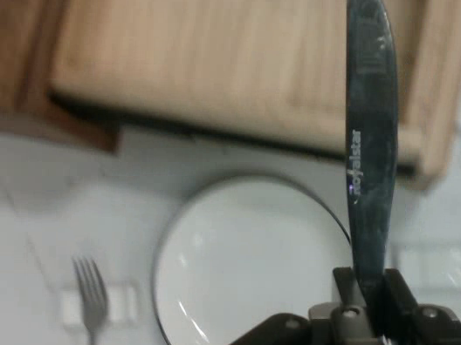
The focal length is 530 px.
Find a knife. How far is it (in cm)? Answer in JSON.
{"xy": [371, 159], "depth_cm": 16.7}
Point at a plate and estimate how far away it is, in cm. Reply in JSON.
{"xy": [254, 266], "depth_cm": 46.5}
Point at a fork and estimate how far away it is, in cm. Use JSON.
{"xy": [90, 318], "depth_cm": 47.8}
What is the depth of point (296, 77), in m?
0.442
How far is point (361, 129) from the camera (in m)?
0.165
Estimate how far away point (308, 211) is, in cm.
46.2
